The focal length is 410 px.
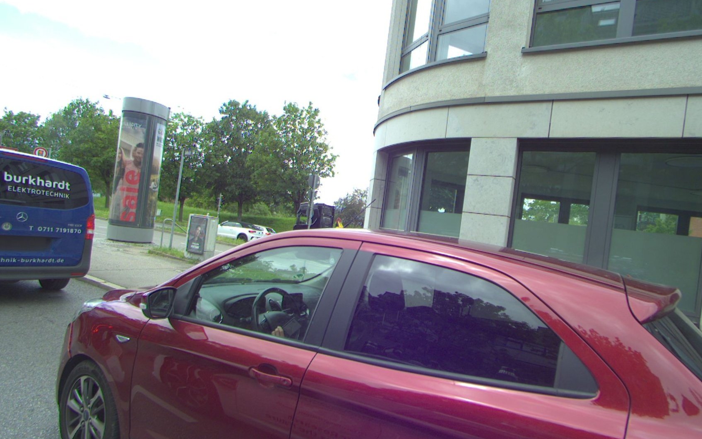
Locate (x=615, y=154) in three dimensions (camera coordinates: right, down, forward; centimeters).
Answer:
(316, -75, 478)

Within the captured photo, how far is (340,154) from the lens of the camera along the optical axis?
35.7 meters

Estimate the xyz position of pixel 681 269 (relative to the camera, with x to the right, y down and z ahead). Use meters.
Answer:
(3.71, 0.54, 4.43)

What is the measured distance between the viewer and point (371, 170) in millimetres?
7838

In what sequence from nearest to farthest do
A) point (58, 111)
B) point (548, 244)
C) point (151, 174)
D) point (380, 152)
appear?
point (548, 244), point (380, 152), point (151, 174), point (58, 111)

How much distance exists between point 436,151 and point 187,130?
37809mm

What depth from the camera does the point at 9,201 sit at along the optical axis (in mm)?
5123

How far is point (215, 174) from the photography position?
3938 cm

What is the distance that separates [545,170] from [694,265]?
3683mm

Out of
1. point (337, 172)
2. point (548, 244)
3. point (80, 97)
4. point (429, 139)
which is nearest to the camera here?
point (548, 244)

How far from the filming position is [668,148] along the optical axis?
4525mm

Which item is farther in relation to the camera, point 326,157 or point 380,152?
point 326,157

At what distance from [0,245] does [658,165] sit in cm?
927

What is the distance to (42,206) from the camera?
5.41 metres

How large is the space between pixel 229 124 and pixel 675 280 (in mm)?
43287

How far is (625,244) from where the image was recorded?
474cm

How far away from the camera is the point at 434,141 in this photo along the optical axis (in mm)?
6166

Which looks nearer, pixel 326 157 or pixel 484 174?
pixel 484 174

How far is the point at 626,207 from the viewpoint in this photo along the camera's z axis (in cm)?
477

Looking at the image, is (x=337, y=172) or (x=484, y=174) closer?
(x=484, y=174)

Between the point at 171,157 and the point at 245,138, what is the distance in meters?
6.97

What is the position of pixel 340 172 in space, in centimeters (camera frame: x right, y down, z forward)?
(-93, -399, 3633)

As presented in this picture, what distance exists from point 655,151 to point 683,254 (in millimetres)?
1157
